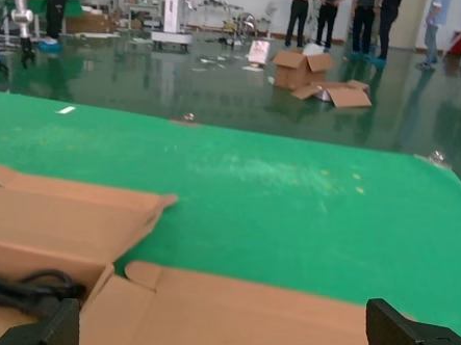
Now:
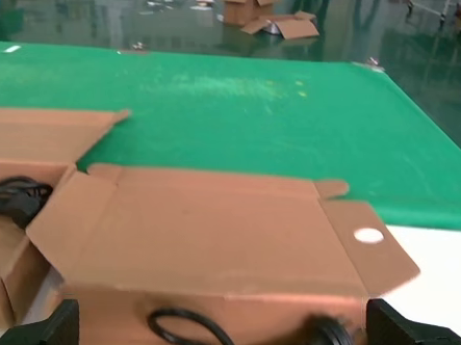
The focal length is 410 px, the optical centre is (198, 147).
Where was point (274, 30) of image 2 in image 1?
[325, 97]
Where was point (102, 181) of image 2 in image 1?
[140, 286]
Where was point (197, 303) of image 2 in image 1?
out of view
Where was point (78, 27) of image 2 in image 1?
[132, 79]
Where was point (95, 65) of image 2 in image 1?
[145, 136]
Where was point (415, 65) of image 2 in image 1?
out of view
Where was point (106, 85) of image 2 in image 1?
[154, 160]
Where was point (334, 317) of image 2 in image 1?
out of view
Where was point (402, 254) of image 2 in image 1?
out of view
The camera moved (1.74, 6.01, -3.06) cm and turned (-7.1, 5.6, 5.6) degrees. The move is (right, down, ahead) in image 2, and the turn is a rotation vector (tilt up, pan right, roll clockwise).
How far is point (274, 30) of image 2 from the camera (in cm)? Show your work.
Same point in image 1: (325, 97)
Lens distortion: small
Without the rotation = (325, 97) rotated by (7.1, -5.6, -5.6) degrees = (277, 36)
Disparity in y = 36 - 30 = 6 px, too small to triangulate
Depth by eye ≈ 343.4 cm
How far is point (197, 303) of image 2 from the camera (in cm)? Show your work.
Same point in image 1: out of view, so can't triangulate
Depth by eye ≈ 30.2 cm
